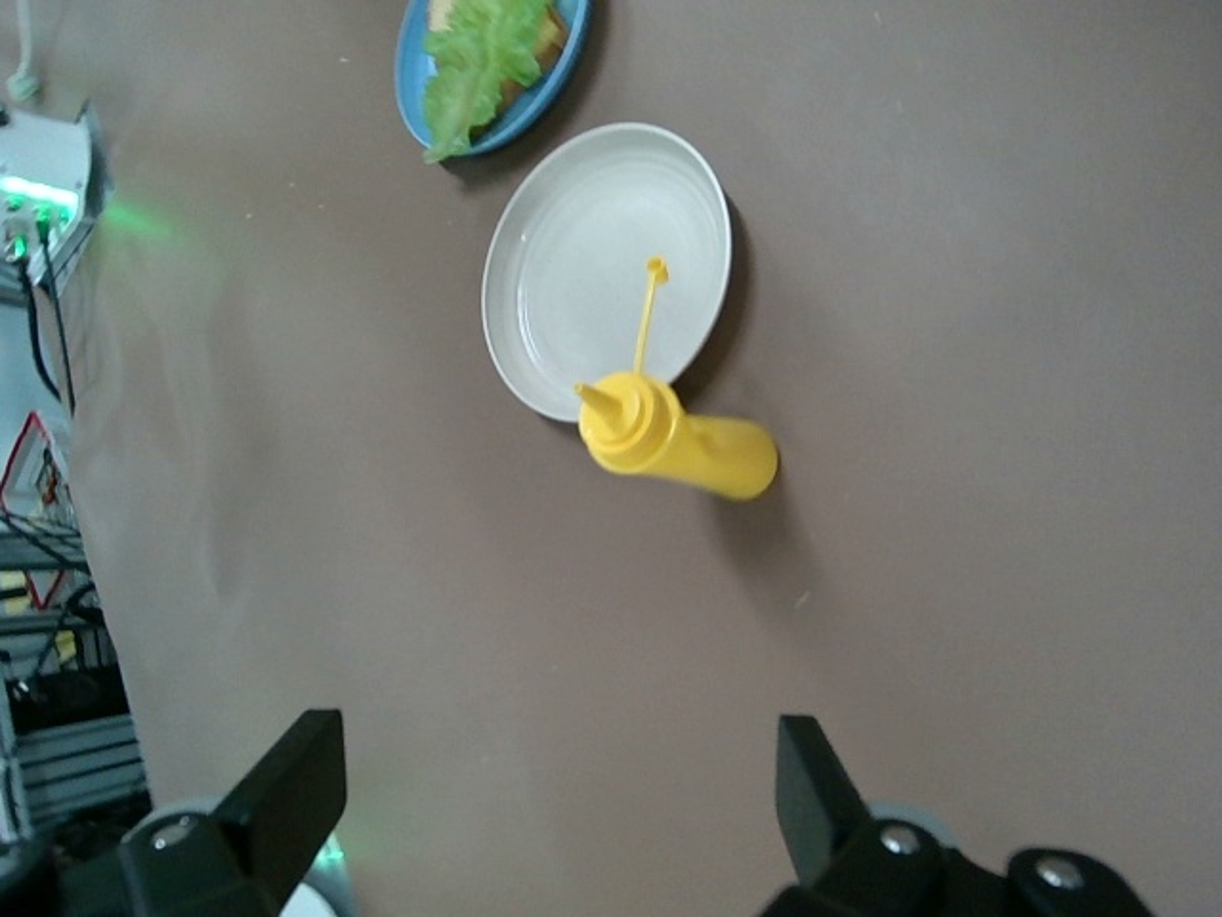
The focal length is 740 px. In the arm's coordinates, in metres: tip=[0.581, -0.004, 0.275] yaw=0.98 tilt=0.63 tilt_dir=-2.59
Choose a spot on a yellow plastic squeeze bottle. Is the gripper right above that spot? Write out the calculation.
Yellow plastic squeeze bottle: pixel (638, 430)
Where the gripper would land: (876, 626)
Gap right in the image ≈ -0.070 m
Gap up in the image ≈ 0.095 m
Image right, in the arm's axes = (cos(yaw), sin(yaw)) = (cos(0.98), sin(0.98)) = (0.557, 0.830)
Image up, in the arm's axes = (-sin(yaw), cos(yaw)) = (-0.830, 0.557)
Move = gap right · image right + gap up · image up = -0.070 · (0.557, 0.830) + 0.095 · (-0.830, 0.557) = (-0.118, -0.005) m
New position = tip + move = (0.581, -0.004) + (-0.118, -0.005) = (0.463, -0.009) m
Distance to move = √((-0.118)² + (-0.005)²) = 0.118 m
Lined up (within 0.02 m)? 0.118 ≥ 0.02, so no
